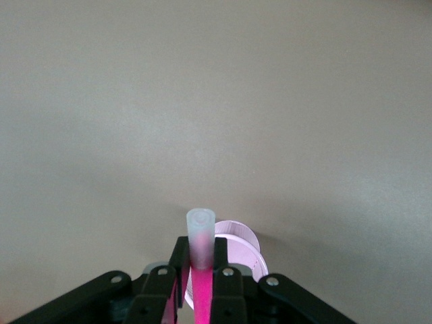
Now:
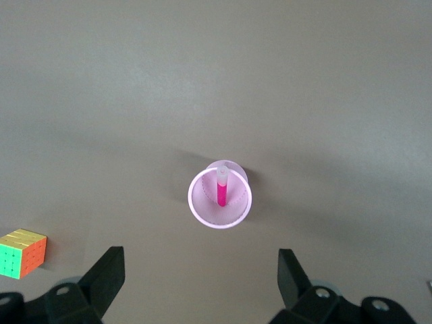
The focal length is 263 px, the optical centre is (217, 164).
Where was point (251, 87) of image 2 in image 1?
[266, 132]
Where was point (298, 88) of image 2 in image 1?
[324, 135]
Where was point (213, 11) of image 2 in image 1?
[224, 45]
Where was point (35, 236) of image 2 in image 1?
out of view
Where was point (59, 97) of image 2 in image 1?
[36, 134]
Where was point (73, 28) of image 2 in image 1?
[64, 58]
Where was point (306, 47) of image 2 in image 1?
[334, 89]
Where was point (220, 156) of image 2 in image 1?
[225, 215]
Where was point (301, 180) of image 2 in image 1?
[329, 252]
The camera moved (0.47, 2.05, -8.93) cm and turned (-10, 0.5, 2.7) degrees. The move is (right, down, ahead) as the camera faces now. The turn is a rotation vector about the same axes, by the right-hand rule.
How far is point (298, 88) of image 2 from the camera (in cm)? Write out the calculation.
Match in image 1: (324, 135)
Lens distortion: small
Corrected for the turn = (324, 135) rotated by (10, -0.5, -2.7) degrees = (323, 82)
Disparity in x = 323 - 298 = 25 px
Pixels from centre = 323 - 217 = 106 px
Depth = (focal length * move right - pixels from centre * move ahead) / disparity = (263 * 0.47 - 106 * (-8.93)) / 25 = (123.61 - (-946.58)) / 25 = 1070.19 / 25 = 42.8 cm
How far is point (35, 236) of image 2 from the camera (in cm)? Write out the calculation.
Match in image 1: out of view, so can't triangulate
Estimated depth ≈ 50.7 cm
